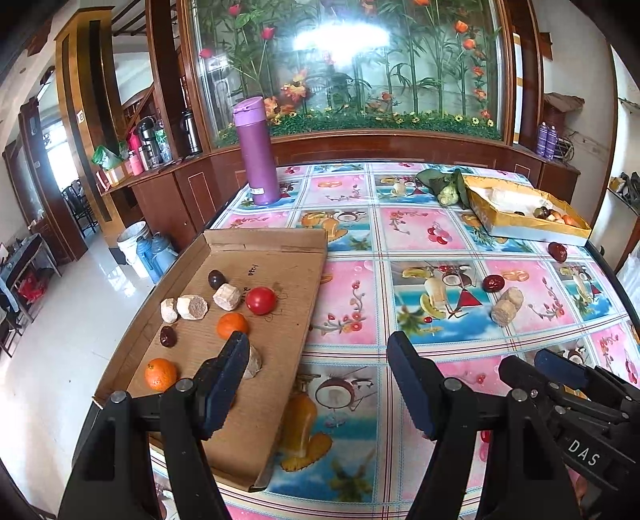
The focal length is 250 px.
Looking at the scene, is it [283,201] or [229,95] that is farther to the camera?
[229,95]

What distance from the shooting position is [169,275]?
293mm

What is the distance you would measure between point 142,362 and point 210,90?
147.5cm

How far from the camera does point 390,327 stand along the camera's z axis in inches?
9.53

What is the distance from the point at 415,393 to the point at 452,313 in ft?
0.659

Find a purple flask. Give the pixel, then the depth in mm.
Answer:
(258,151), 424 mm

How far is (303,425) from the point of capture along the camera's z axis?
17.5 cm

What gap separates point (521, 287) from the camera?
249 mm

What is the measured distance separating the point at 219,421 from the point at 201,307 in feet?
0.739

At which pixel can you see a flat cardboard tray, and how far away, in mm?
[296, 288], 295 mm

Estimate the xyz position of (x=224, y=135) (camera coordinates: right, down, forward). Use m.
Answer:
(-0.562, -0.802, 1.233)

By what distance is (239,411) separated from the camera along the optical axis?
18.4cm

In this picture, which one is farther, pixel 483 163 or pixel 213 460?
pixel 483 163

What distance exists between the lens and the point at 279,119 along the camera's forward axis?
1.158m

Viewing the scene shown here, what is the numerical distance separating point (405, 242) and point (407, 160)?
3.485 ft

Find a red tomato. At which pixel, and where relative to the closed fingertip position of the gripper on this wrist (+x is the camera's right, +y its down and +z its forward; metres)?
(261,300), offset (-0.060, -0.002, 0.123)

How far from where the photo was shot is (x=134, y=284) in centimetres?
158.1

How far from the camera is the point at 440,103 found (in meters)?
1.017

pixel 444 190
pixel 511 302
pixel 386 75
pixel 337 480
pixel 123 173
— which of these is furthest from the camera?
pixel 123 173

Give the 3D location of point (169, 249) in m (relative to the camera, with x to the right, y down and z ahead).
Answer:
(-0.974, -0.133, 1.394)
